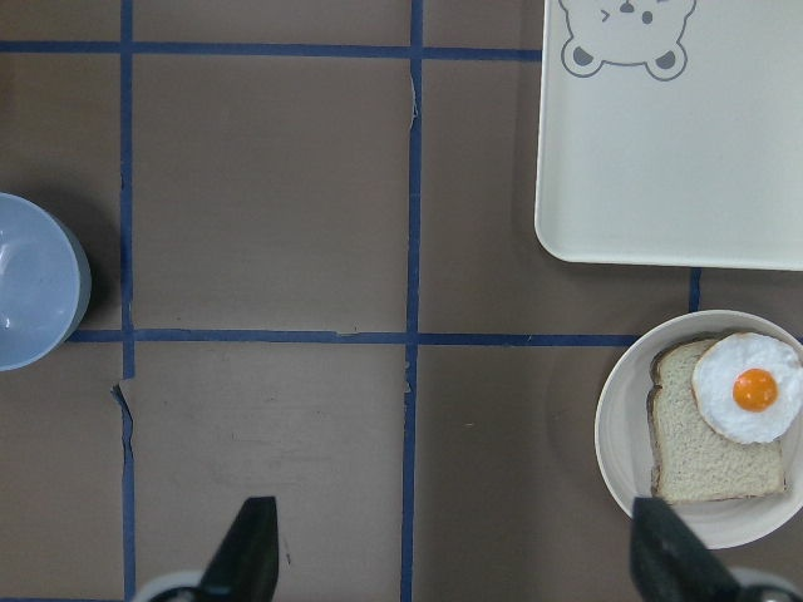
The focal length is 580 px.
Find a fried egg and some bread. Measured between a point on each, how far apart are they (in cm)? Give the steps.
Fried egg: at (748, 376), depth: about 47.0 cm
Bread: at (700, 467), depth: about 48.0 cm
Gap across the image: about 8.3 cm
Depth gap = 48.0 - 47.0 = 1.0 cm
Straight-line distance = sqrt(gap across the image^2 + depth gap^2) = sqrt(8.3^2 + 1.0^2) = 8.4 cm
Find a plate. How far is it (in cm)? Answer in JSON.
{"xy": [729, 523], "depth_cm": 48.8}
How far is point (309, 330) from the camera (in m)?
0.493
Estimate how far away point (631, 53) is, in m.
0.484
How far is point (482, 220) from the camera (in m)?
0.490
